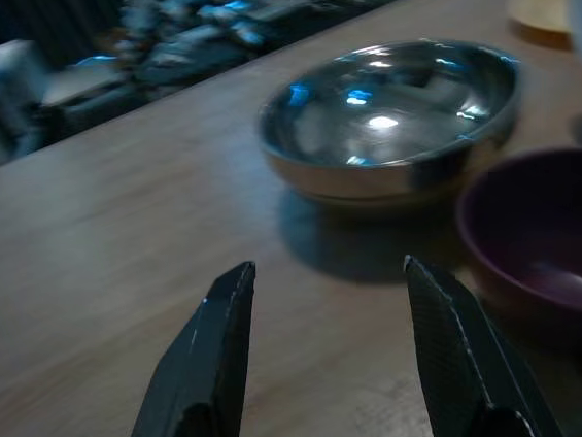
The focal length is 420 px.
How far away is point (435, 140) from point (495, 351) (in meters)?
0.229

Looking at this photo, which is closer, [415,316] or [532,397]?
[532,397]

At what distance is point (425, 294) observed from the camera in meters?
0.088

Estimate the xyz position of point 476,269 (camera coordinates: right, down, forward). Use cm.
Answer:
(8.0, 2.2, 18.1)

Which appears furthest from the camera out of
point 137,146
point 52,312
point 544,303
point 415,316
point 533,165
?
point 137,146

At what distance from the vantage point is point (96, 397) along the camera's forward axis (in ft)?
0.753

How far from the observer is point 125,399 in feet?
0.734

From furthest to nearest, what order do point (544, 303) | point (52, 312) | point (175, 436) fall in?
point (52, 312) → point (544, 303) → point (175, 436)

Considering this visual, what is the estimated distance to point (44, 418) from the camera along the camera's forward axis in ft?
0.747

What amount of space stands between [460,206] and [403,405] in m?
0.094

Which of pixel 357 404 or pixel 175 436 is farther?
pixel 357 404

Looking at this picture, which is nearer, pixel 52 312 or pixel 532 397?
pixel 532 397

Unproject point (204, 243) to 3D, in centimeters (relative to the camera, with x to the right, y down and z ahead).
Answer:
(-6.3, 1.8, 30.9)

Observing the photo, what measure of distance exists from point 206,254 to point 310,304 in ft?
0.319

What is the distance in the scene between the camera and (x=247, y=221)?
1.034 ft

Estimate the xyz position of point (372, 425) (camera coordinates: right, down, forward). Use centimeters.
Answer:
(3.5, 8.8, 17.8)

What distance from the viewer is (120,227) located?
0.361 metres

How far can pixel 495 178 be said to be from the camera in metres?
0.208

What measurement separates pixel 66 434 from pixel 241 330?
19.1 centimetres

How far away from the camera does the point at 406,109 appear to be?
0.999ft

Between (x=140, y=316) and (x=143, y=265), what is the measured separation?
0.051 m

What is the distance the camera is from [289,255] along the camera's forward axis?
0.899ft

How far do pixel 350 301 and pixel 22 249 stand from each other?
308 millimetres
